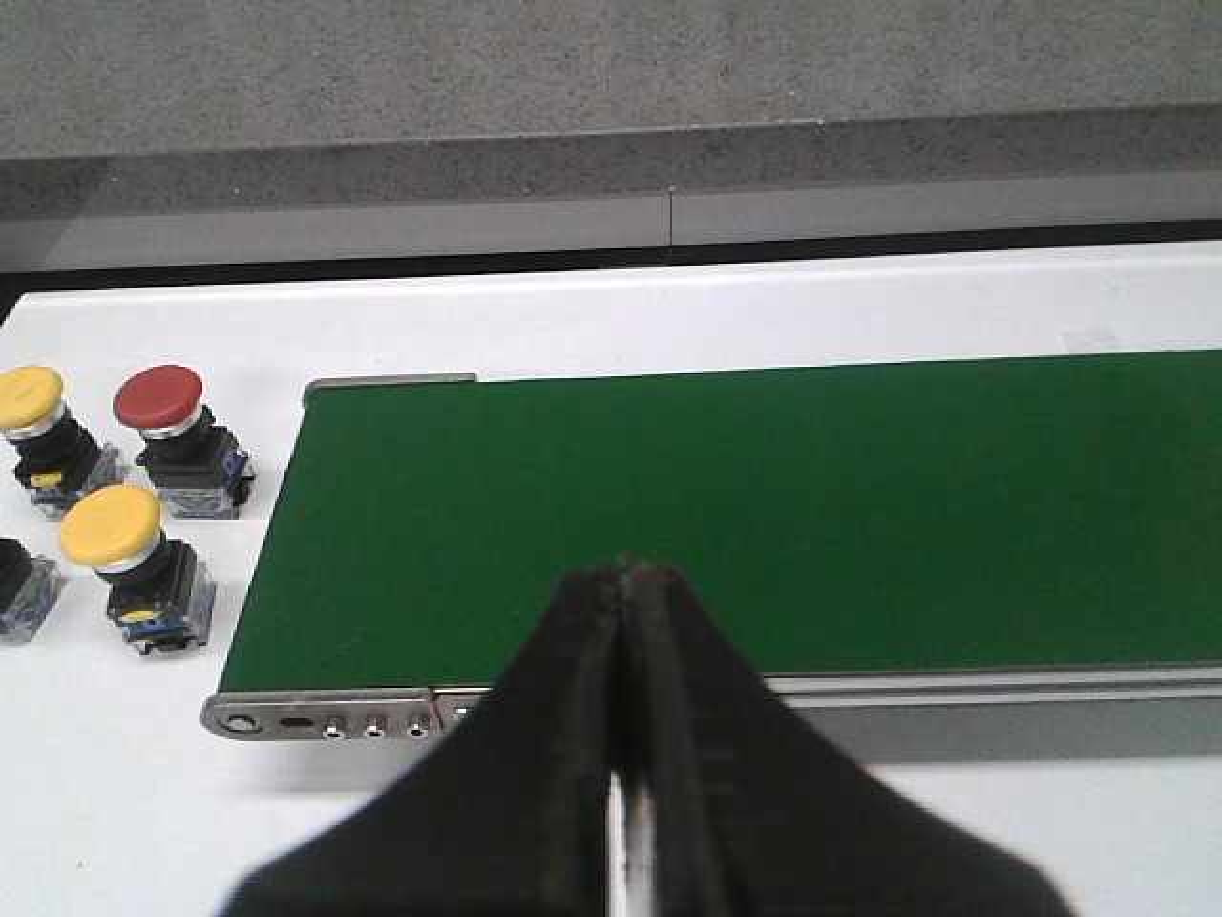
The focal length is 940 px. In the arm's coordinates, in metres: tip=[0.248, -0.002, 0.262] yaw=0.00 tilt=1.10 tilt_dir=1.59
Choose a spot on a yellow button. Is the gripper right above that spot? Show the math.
Yellow button: at (111, 524)
Where the gripper would land: below the picture
Error right in the picture ≈ -0.196 m
Error up in the picture ≈ 0.164 m
Picture right, in the arm's axes = (cos(yaw), sin(yaw)) = (cos(0.00), sin(0.00)) = (1.000, 0.000)
Picture up, in the arm's axes = (-sin(yaw), cos(yaw)) = (0.000, 1.000)
Move = error right * picture right + error up * picture up = -0.196 * (1.000, 0.000) + 0.164 * (0.000, 1.000) = (-0.196, 0.164) m
Target = tip + move = (0.248, -0.002) + (-0.196, 0.164) = (0.052, 0.162) m
Distance to move = sqrt((-0.196)^2 + 0.164^2) = 0.256 m
Lined up (within 0.02 m)? 0.256 >= 0.02, so no
